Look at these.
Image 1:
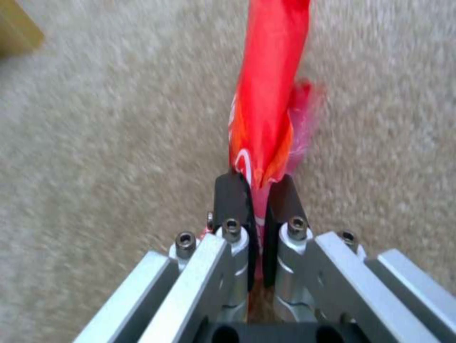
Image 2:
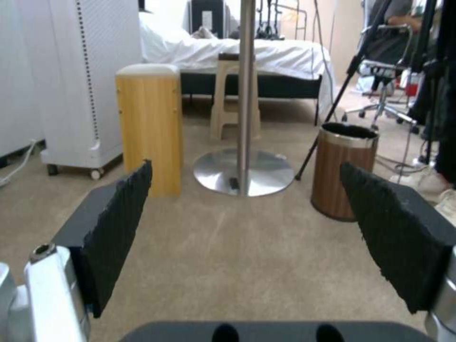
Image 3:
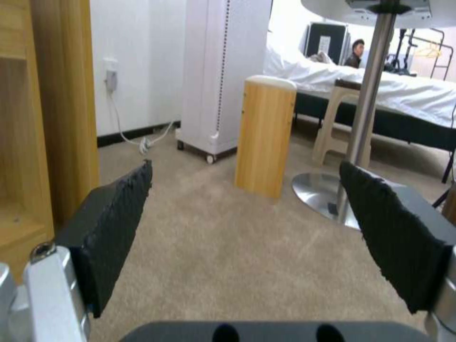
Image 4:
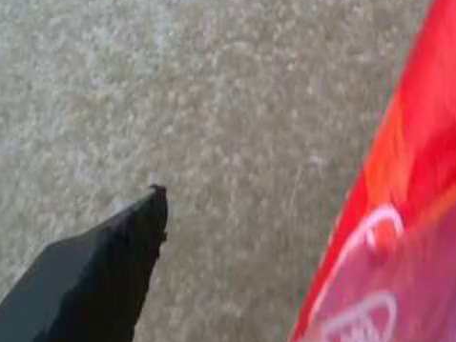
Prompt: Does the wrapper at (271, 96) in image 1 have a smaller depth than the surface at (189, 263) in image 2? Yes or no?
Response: Yes

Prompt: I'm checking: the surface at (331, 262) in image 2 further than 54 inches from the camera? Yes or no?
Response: No

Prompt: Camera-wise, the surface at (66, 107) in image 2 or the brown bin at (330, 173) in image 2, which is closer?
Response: The brown bin at (330, 173) in image 2

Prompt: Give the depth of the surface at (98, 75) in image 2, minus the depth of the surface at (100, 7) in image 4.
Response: 33.4 inches

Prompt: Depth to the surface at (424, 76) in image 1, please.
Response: ~5.6 inches

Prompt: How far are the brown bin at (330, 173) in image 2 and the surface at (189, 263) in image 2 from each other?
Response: ~22.6 inches

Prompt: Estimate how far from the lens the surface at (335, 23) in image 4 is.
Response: ~7.5 inches

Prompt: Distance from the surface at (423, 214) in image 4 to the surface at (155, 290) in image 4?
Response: ~4.4 inches

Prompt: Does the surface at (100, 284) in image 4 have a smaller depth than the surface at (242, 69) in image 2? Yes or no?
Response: Yes

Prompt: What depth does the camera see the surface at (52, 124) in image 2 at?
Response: ~43.8 inches

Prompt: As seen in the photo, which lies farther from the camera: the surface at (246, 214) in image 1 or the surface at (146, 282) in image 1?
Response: The surface at (246, 214) in image 1

